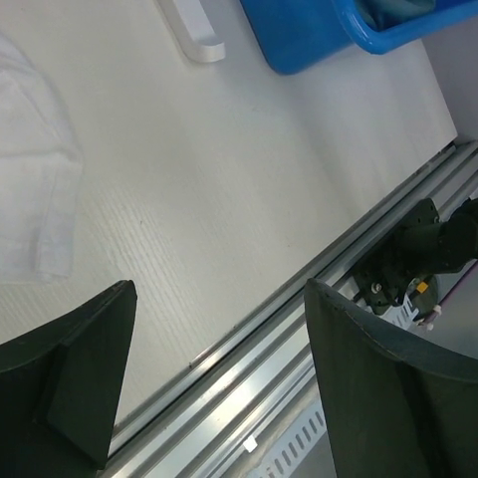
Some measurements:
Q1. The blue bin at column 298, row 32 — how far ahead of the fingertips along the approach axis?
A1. 30.4cm

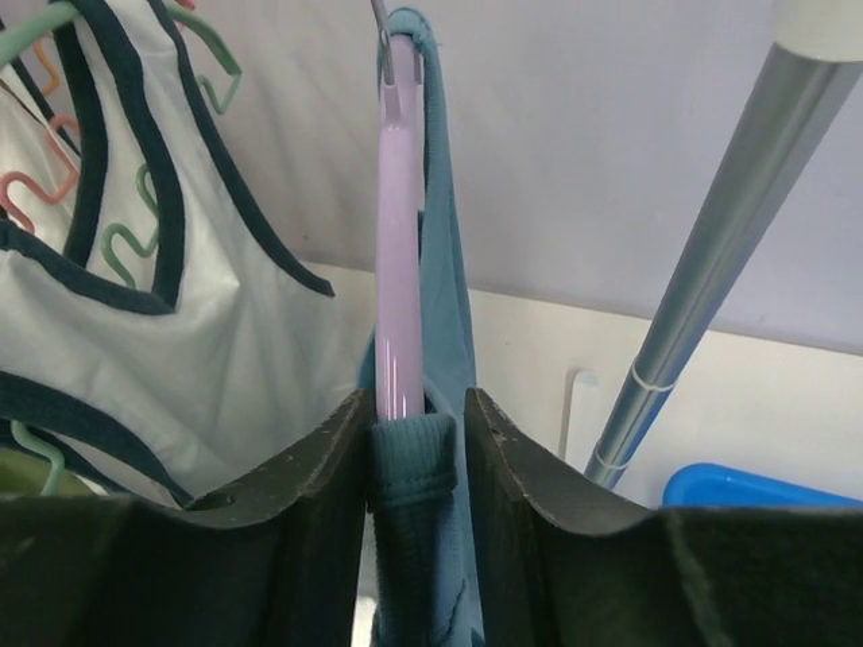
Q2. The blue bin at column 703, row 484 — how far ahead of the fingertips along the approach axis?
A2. 10.7cm

